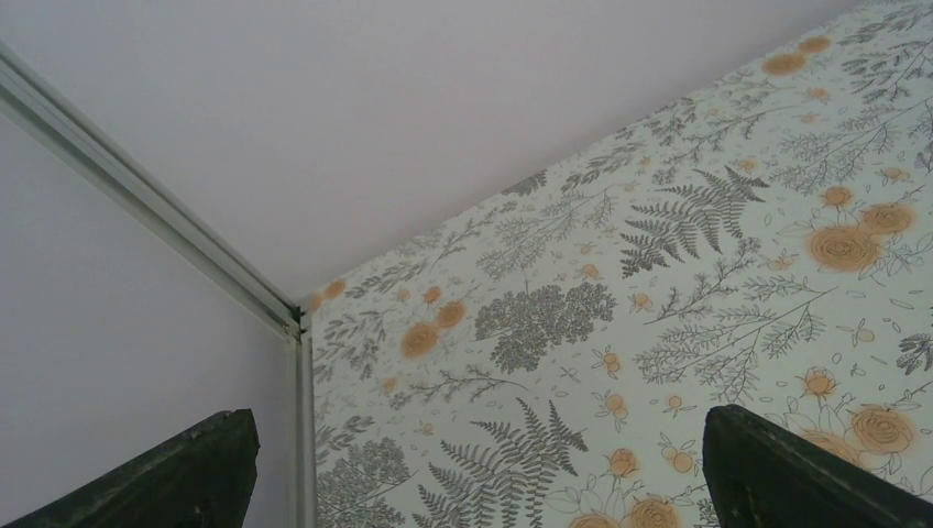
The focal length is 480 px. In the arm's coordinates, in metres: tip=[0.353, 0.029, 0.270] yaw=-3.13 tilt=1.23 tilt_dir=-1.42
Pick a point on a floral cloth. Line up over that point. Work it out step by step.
Floral cloth: pixel (691, 274)
Where the gripper would land: below the picture
Error right in the picture ≈ 0.093 m
Error up in the picture ≈ 0.230 m
Picture right, in the arm's axes = (cos(yaw), sin(yaw)) = (cos(-3.13), sin(-3.13)) = (-1.000, -0.012)
Picture up, in the arm's axes = (-sin(yaw), cos(yaw)) = (0.012, -1.000)
Move = error right × picture right + error up × picture up = 0.093 × (-1.000, -0.012) + 0.230 × (0.012, -1.000) = (-0.090, -0.231) m
Target = tip + move = (0.353, 0.029) + (-0.090, -0.231) = (0.263, -0.202) m
Distance to move = √((-0.090)² + (-0.231)²) = 0.248 m
Already lined up (within 0.02 m)? 0.248 ≥ 0.02, so no
